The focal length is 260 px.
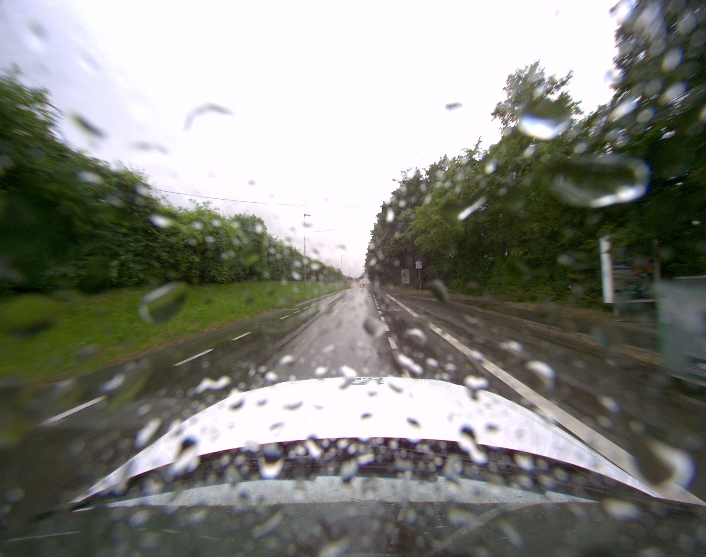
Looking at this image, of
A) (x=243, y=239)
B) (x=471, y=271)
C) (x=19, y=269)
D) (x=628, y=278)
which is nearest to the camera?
(x=19, y=269)

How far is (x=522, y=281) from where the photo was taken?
40.2 ft

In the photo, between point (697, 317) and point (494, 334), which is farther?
point (494, 334)

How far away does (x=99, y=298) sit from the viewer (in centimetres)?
719

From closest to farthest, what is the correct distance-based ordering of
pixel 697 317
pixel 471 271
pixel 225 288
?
pixel 697 317 → pixel 225 288 → pixel 471 271

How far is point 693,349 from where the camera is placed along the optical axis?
2.98 metres

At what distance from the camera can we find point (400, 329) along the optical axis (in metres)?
7.76

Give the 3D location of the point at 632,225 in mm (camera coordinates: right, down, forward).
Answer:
(7684, -1410, 7395)

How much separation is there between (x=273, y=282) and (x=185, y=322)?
11853 mm

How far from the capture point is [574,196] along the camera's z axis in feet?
28.0

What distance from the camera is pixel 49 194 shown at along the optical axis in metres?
5.75

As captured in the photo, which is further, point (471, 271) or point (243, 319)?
point (471, 271)

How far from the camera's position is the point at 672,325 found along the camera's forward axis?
3.20m

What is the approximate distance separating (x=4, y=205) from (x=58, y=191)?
893 millimetres

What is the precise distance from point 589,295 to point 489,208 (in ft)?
17.4

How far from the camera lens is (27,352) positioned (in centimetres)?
465

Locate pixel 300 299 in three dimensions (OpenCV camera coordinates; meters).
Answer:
(-4.27, 1.62, 19.58)

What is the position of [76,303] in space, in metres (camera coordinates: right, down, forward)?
(-6.94, 0.65, 6.50)

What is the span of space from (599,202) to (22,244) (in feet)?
48.7

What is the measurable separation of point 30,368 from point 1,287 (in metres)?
2.96

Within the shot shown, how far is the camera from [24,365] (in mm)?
4209

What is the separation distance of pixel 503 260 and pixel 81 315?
16955 millimetres

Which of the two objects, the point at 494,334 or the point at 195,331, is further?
the point at 195,331
